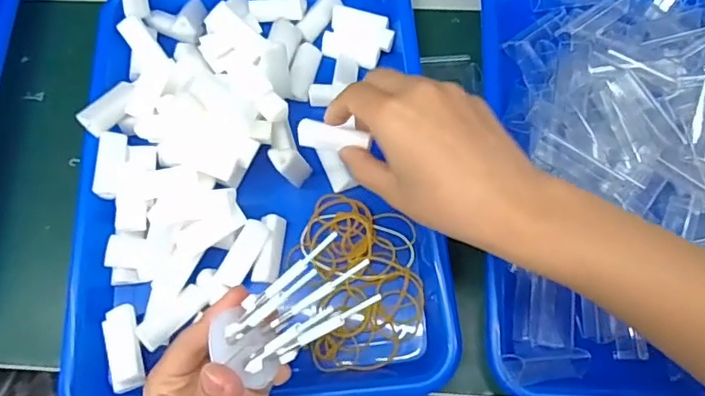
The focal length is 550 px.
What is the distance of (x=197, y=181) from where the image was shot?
0.386m

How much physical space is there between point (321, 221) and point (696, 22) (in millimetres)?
329

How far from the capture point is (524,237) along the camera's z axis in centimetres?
26.9

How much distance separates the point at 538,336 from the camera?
0.351 metres

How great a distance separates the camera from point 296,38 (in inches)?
17.09

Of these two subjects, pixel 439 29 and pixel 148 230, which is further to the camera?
pixel 439 29

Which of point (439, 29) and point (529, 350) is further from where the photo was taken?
point (439, 29)

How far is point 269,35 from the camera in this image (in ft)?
1.396

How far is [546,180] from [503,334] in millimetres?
117

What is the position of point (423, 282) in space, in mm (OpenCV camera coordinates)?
(49, 57, 378)

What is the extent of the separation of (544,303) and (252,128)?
227mm

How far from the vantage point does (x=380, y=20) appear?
16.88 inches

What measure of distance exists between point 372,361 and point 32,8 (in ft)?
1.339

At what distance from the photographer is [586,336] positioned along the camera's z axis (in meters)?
0.348

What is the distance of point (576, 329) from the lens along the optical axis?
0.350m

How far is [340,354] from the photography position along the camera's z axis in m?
0.372

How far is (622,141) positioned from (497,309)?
13.6 cm

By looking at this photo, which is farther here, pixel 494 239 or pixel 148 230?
pixel 148 230

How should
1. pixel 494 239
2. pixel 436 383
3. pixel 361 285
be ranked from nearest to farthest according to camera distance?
pixel 494 239 → pixel 436 383 → pixel 361 285

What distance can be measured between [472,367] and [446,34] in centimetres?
25.8

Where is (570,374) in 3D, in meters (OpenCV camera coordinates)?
(0.135, 0.109, 0.344)

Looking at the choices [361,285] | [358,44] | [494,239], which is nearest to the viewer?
[494,239]

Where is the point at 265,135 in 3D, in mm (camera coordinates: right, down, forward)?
(-61, -45, 390)
